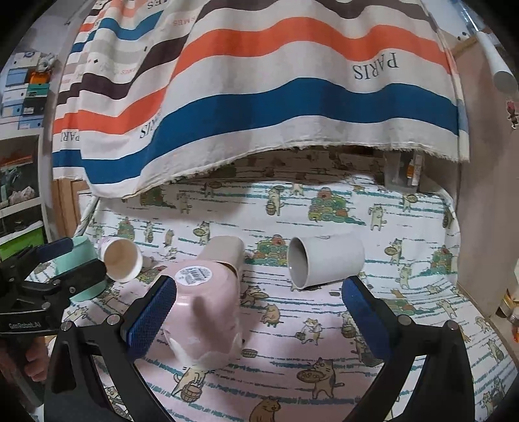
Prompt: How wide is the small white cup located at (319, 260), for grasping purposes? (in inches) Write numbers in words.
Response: three inches

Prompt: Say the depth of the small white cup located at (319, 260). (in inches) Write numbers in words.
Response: ten inches

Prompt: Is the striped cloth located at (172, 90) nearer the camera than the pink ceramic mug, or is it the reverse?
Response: the pink ceramic mug

